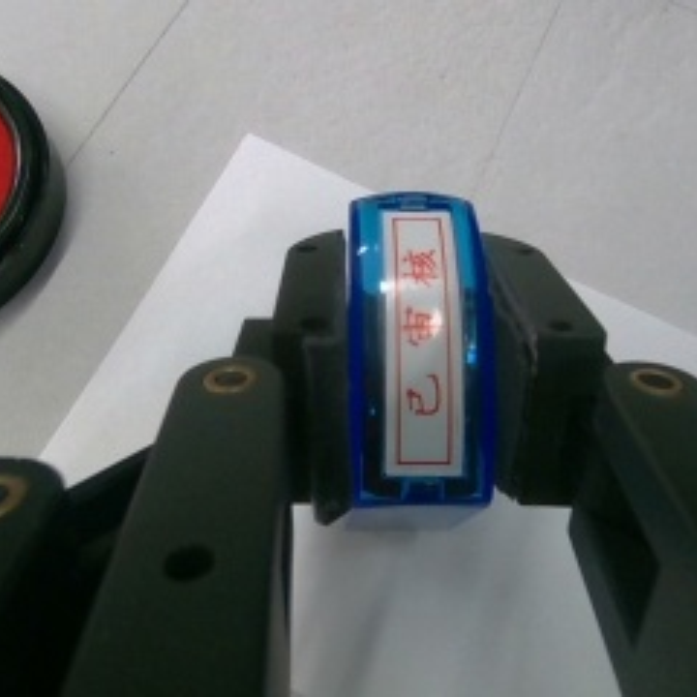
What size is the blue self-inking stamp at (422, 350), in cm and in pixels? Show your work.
Actual size ≈ 4.3 cm
Endpoints: (422, 196), (422, 503)
Size in the image = 503 - 196 = 307 px
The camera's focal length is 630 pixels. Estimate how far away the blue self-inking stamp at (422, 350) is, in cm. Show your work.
Depth = focal length × actual size / size in the image = 630 × 4.3 / 307 = 8.8 cm
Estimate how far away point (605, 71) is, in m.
0.172
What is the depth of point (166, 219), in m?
0.147
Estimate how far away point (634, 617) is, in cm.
7.1
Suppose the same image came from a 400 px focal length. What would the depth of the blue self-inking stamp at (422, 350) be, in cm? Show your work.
Depth = focal length × actual size / size in the image = 400 × 4.3 / 307 = 5.6 cm
